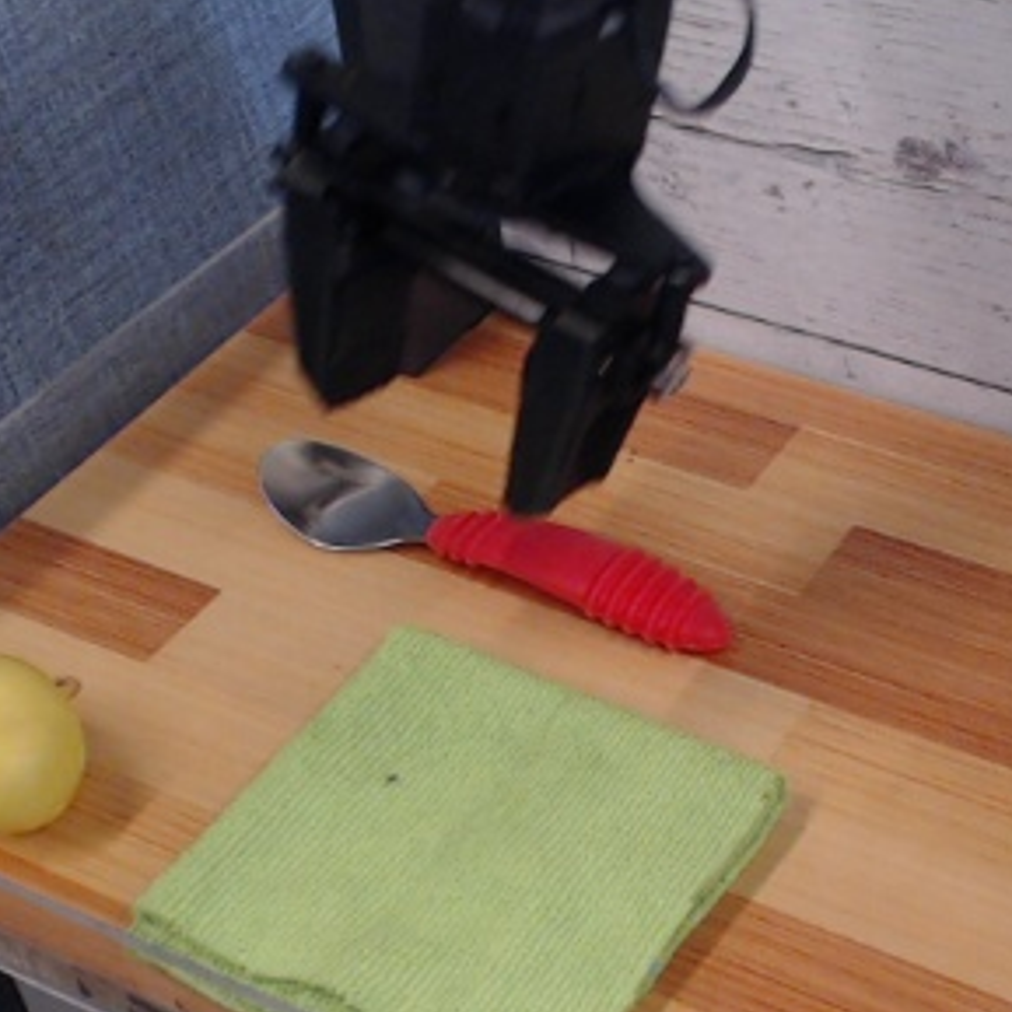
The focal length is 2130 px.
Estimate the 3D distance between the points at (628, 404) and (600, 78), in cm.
6.6
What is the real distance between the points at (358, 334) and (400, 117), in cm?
5.2
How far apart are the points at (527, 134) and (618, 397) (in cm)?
5.5
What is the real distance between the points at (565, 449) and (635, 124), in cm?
6.8
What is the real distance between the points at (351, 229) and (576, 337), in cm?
5.8
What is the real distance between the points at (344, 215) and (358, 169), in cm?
1.1
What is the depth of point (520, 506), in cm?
44.2
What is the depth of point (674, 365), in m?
0.418
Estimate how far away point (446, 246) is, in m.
0.430
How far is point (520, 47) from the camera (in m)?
0.391
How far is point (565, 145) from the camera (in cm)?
41.3
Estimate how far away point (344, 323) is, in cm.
45.1
